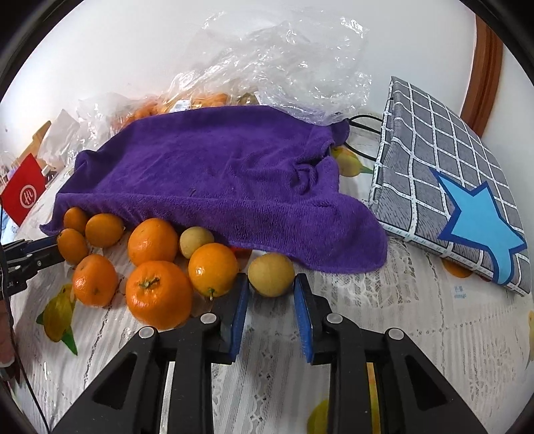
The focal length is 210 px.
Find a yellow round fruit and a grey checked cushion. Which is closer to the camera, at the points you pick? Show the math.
Yellow round fruit: at (271, 274), depth: about 10.8 cm
Grey checked cushion: at (444, 174), depth: about 17.1 cm
Comparison: 10.8 < 17.1
Answer: yellow round fruit
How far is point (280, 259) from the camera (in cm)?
11.4
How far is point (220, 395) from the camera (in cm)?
8.2
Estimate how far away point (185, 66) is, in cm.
32.3
